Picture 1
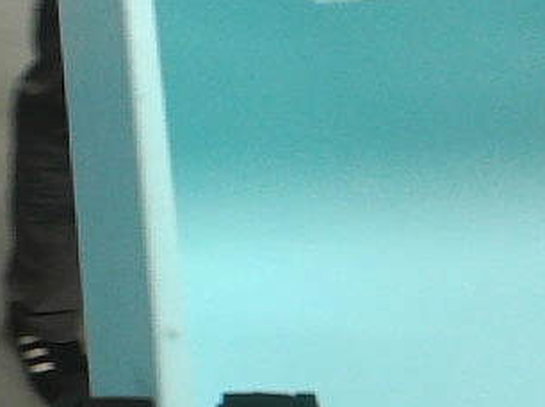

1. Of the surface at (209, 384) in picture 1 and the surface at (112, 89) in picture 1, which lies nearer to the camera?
Looks like the surface at (112, 89) in picture 1.
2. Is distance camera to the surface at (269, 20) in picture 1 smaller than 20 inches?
yes
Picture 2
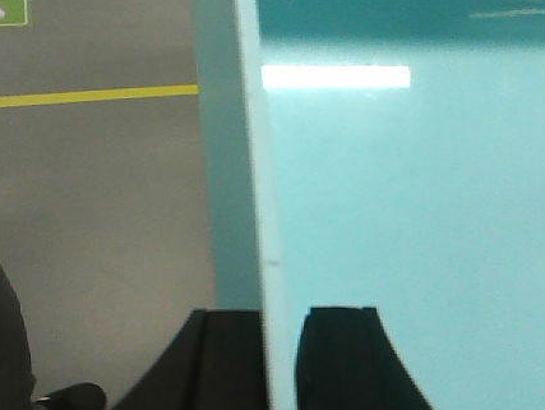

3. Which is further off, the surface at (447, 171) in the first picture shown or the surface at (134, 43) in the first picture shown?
Probably the surface at (447, 171) in the first picture shown.
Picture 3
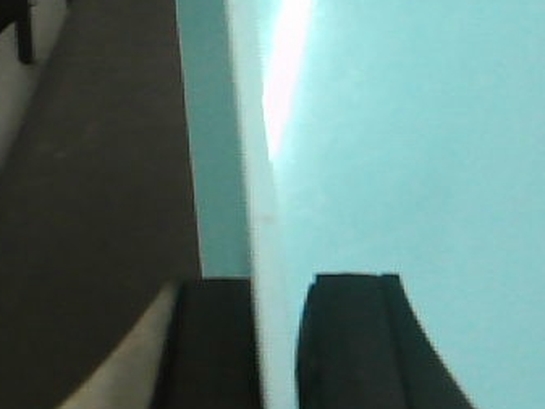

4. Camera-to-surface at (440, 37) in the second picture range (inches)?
It's about 8.9 inches away.
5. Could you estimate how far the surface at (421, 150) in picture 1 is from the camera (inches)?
Depth: 9.9 inches.
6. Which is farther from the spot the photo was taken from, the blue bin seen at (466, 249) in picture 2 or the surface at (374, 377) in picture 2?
The blue bin seen at (466, 249) in picture 2, I'd say.
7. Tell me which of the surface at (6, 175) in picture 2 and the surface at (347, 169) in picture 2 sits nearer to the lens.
I'd say the surface at (347, 169) in picture 2.
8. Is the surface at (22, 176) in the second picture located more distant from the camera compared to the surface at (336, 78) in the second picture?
yes
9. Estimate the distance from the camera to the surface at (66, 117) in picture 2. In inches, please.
It's about 72.0 inches away.
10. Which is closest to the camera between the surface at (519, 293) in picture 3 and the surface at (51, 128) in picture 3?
Going with the surface at (519, 293) in picture 3.
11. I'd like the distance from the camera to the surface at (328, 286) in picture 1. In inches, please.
9.6 inches or so.
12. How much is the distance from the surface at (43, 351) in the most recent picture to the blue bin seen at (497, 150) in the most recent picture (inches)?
Looks like 12.7 inches.
